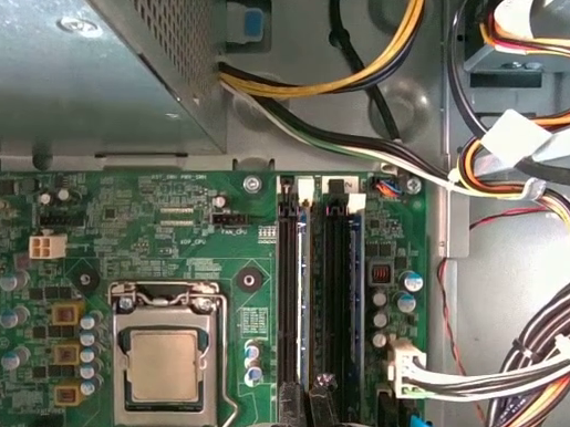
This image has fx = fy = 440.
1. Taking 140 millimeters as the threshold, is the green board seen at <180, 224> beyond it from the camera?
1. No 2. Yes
2
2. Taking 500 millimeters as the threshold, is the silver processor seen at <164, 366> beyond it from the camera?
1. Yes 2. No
2
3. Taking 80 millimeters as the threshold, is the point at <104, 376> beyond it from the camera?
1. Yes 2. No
1
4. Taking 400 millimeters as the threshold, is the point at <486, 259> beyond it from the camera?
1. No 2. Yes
1
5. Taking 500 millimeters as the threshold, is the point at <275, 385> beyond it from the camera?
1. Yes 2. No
2
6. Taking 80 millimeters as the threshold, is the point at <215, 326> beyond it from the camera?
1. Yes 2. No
1
